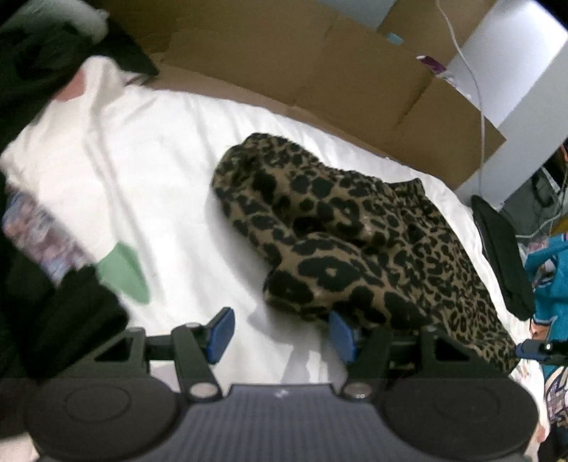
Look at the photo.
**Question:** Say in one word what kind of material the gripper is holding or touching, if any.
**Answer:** Fabric

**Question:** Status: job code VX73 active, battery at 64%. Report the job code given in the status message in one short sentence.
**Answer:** The job code is VX73.

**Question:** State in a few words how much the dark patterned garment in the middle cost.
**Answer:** Can't tell from the photo.

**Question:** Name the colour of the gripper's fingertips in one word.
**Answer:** Blue

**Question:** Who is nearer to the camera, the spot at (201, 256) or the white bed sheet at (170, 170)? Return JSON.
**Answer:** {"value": "spot at (201, 256)"}

